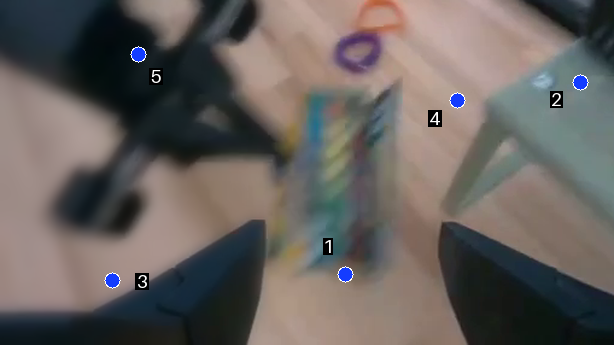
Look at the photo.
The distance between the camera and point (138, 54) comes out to 222 mm.
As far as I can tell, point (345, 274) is 309 mm from the camera.
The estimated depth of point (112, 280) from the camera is 335 mm.
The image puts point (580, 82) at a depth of 184 mm.
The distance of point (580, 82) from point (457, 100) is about 185 mm.
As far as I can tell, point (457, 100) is 367 mm from the camera.
